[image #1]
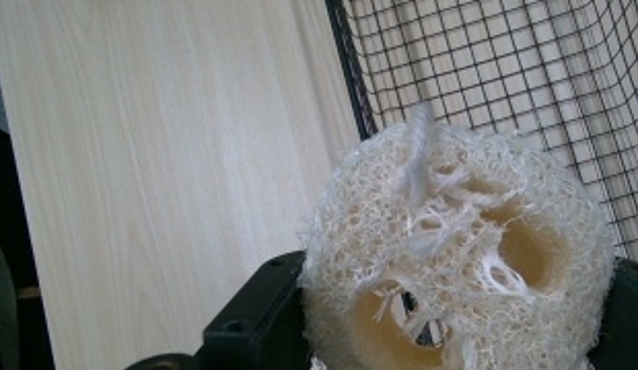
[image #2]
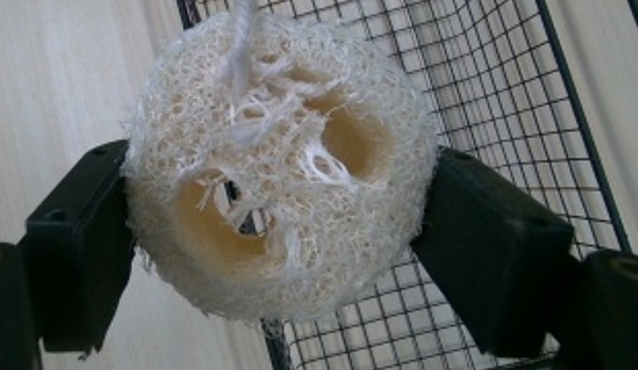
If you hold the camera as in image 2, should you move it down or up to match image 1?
Up

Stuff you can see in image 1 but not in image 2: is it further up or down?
Up

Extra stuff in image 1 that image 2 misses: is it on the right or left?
Left

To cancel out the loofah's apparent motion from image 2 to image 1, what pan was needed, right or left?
Right

